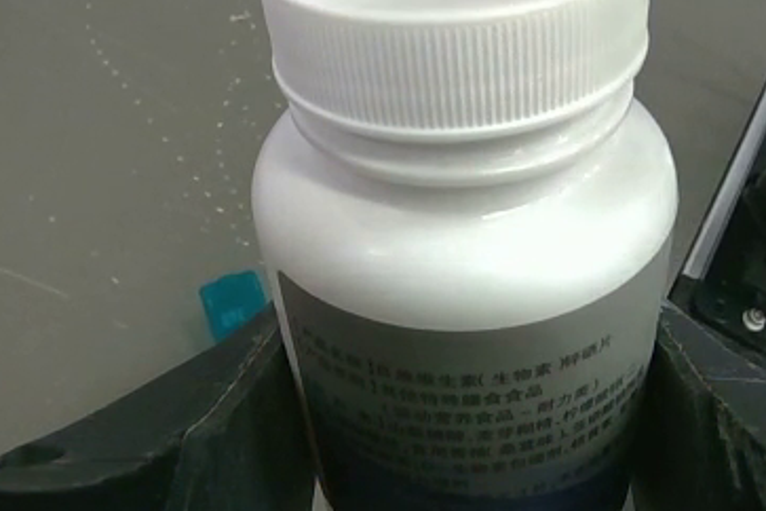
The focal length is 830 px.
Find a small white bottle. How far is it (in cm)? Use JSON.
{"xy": [465, 193], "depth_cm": 7.8}
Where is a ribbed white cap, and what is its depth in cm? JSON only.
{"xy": [442, 5], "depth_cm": 6.8}
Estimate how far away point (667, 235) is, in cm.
9.2
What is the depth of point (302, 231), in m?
0.084
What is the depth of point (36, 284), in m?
0.403
